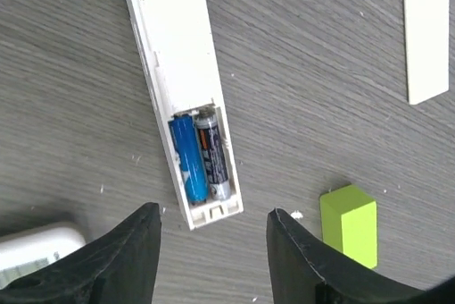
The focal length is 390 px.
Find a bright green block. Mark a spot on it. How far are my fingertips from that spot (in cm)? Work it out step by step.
Where the fingertips would meet: at (212, 216), depth ≈ 14.9 cm
Bright green block: at (350, 225), depth ≈ 22.5 cm
Ahead = object depth - fingertip depth = 22.5 - 14.9 = 7.6 cm
Right of the fingertips ≈ 7.9 cm
Down from the fingertips ≈ 1.4 cm
Straight-line distance = sqrt(ahead^2 + right^2 + down^2) = sqrt(7.6^2 + 7.9^2 + 1.4^2) = 11.1 cm
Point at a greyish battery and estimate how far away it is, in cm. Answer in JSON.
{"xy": [212, 154], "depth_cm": 18.0}
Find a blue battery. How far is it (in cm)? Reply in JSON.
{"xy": [188, 157], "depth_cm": 17.7}
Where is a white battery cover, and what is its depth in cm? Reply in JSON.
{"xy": [426, 29], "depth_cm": 21.8}
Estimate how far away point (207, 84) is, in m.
0.17
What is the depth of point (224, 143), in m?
0.18
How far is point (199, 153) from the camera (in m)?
0.18
